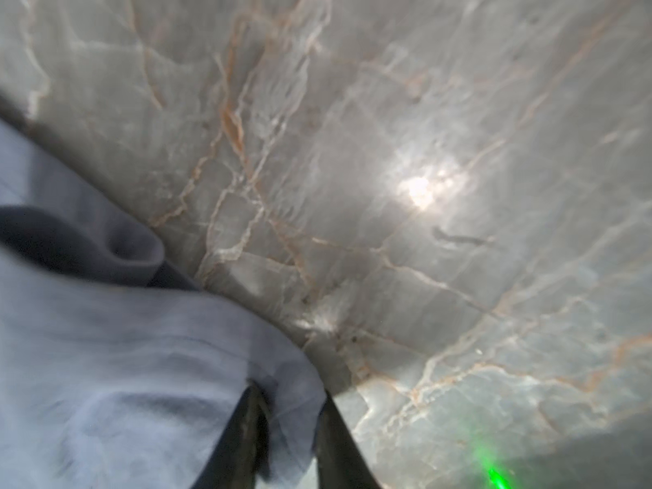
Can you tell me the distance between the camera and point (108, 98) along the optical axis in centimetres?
5.7

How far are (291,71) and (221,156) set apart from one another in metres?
0.024

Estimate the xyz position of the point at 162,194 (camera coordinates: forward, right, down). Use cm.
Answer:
(6.7, -4.3, -1.2)

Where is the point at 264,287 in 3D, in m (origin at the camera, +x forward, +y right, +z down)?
(0.079, -0.018, 0.012)

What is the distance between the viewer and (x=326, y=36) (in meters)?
0.053

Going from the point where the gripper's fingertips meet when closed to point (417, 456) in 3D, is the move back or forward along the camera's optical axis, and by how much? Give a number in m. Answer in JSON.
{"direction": "forward", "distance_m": 0.019}

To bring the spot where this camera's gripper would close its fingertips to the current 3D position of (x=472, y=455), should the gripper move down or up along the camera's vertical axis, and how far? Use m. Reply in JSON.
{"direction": "down", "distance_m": 0.024}

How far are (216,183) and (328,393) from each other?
0.070 meters

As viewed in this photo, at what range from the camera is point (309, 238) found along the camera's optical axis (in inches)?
2.84

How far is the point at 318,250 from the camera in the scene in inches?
2.90

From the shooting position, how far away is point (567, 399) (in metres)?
0.095

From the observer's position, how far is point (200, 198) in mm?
67

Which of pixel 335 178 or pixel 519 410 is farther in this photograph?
pixel 519 410

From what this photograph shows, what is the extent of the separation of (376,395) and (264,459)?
4.1 centimetres

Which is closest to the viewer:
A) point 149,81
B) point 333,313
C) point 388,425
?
point 149,81

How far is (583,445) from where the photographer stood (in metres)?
0.104

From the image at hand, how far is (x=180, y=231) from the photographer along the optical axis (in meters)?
0.072

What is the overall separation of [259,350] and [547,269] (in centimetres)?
7.8

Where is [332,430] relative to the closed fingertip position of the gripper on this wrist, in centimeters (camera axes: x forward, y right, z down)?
(-2.1, 1.5, -0.4)

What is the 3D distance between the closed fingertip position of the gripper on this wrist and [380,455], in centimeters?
4.9

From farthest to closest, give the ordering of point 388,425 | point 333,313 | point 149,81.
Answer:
point 388,425 > point 333,313 > point 149,81

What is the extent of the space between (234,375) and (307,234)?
1.85 inches

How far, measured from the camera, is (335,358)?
0.091 m

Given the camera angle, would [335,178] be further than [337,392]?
No

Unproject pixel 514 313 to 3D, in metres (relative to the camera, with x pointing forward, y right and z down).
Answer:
(0.081, 0.050, 0.017)

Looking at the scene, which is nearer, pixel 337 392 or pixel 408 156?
pixel 408 156

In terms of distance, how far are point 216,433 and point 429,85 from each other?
0.365 ft
